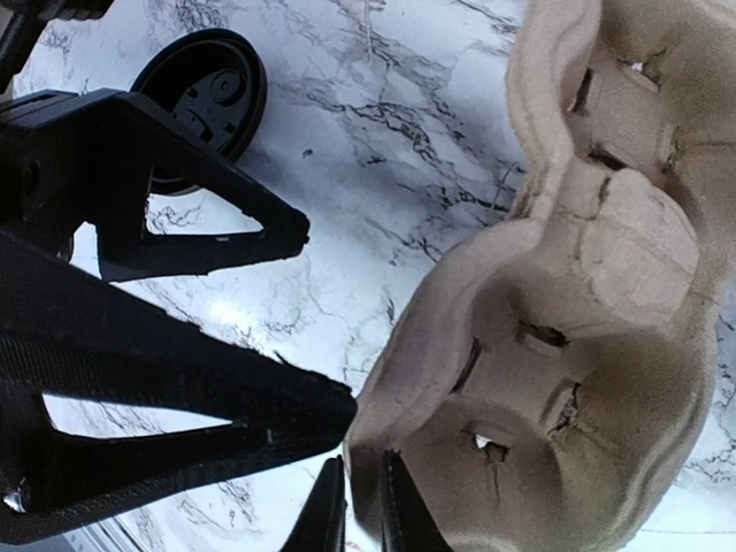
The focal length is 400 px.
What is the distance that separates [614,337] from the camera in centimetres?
10.6

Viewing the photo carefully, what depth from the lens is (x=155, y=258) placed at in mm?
127

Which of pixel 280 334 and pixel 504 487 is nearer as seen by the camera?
pixel 504 487

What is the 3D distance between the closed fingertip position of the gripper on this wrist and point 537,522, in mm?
68

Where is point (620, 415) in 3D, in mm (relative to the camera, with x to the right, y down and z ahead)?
(87, 47, 106)

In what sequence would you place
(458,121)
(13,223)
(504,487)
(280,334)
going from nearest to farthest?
1. (13,223)
2. (504,487)
3. (458,121)
4. (280,334)

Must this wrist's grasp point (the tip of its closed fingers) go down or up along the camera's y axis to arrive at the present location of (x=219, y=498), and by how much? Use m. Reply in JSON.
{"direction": "down", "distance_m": 0.073}

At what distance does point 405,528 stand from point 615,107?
14.9 cm

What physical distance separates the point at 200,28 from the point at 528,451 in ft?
0.89

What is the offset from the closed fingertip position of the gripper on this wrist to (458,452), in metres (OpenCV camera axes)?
(0.033, 0.010, 0.032)

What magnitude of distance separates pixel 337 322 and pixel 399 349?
0.270 ft

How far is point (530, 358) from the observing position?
0.416ft

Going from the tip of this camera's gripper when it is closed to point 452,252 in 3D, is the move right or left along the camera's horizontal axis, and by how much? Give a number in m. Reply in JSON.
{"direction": "right", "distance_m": 0.019}

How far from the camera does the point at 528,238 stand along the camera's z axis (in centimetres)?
8.4

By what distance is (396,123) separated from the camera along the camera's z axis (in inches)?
6.36

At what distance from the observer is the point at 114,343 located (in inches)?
1.63

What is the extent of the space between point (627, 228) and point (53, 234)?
15.4cm

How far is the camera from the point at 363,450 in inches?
3.54

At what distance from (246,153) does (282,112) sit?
0.087 feet

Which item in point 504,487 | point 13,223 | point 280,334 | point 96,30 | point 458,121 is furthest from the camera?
point 96,30

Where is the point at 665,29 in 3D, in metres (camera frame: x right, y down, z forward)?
(0.110, -0.087, 0.093)

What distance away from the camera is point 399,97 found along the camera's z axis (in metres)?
0.16

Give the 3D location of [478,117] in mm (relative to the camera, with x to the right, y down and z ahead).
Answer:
(50, -64, 152)

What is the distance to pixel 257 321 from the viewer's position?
0.588ft

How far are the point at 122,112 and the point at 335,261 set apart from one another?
0.337 ft

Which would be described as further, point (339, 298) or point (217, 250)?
point (339, 298)

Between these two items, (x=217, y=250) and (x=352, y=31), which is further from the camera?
(x=352, y=31)
